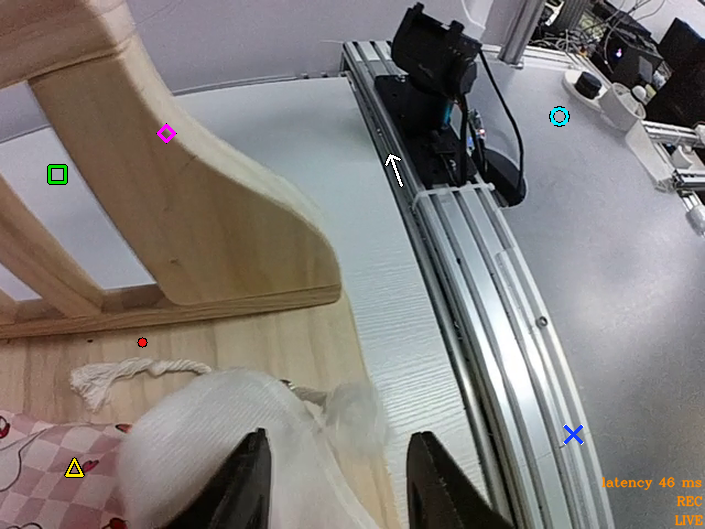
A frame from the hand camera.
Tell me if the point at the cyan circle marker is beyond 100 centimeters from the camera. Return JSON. {"value": false}
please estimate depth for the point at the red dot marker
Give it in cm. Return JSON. {"value_cm": 20.7}
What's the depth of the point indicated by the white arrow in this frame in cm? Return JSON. {"value_cm": 43.2}
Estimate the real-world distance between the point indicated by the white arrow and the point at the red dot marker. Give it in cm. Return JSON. {"value_cm": 33.7}
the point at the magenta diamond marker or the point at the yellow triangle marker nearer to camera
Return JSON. {"value": "point at the magenta diamond marker"}
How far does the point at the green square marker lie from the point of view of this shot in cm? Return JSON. {"value_cm": 38.8}
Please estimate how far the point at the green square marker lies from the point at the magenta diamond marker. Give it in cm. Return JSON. {"value_cm": 44.9}
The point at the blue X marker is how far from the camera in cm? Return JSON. {"value_cm": 27.6}
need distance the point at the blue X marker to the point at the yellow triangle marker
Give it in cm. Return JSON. {"value_cm": 37.3}
